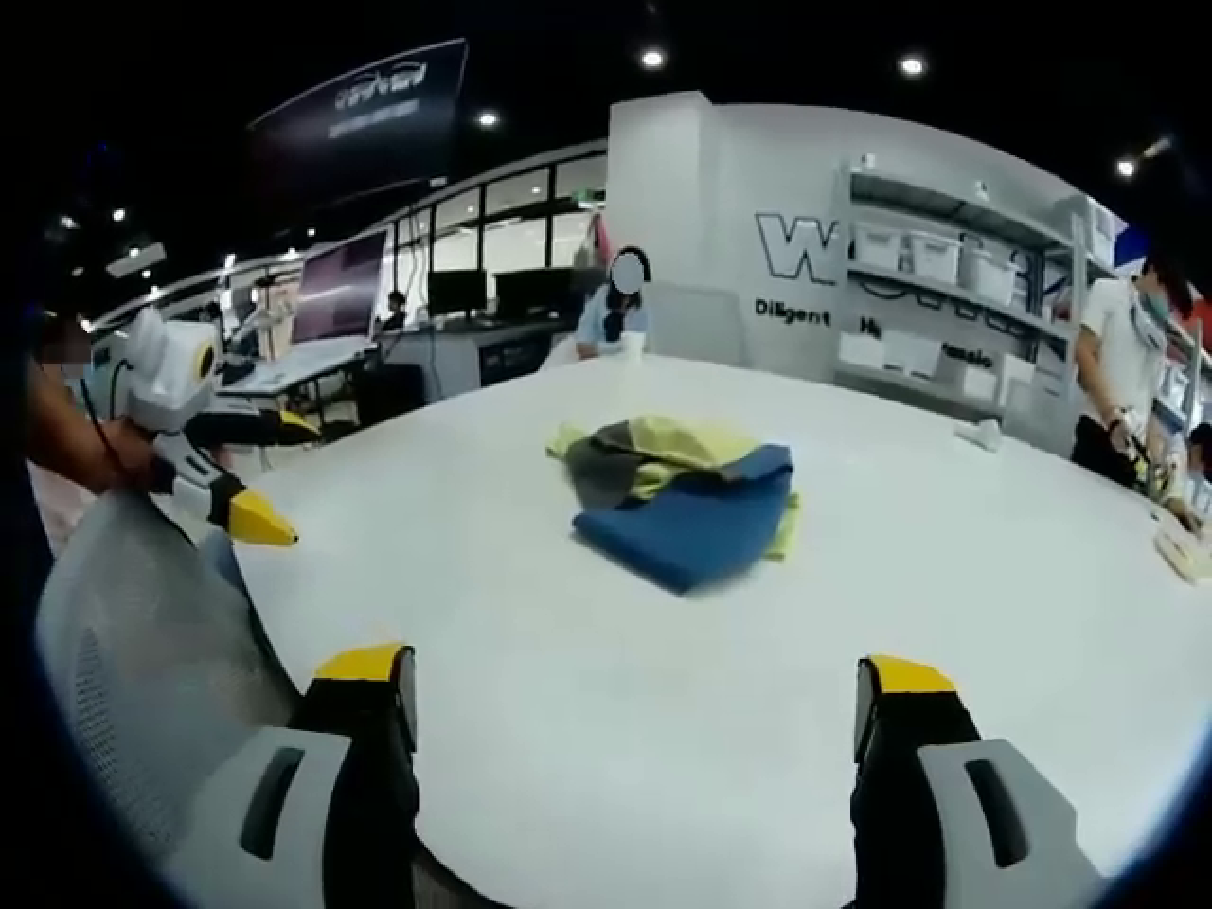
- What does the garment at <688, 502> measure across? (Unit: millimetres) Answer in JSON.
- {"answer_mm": 197}
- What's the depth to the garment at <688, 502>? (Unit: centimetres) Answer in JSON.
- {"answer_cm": 35.5}
